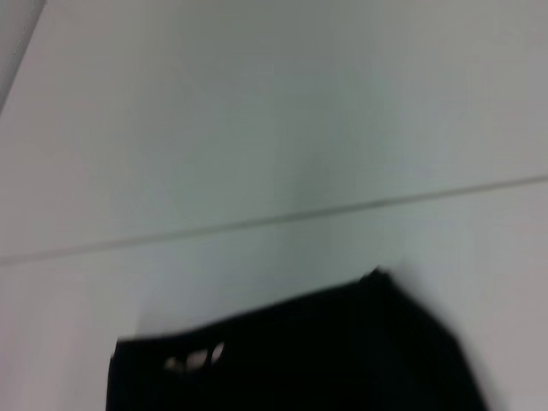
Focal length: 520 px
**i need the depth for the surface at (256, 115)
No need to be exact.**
21 inches.

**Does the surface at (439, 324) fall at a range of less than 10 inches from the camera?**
No.

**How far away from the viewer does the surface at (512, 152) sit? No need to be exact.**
15 inches.

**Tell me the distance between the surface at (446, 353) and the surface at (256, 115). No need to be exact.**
12 inches.

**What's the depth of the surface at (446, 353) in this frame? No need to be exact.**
13 inches.

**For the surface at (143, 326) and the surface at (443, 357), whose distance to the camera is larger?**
The surface at (143, 326).

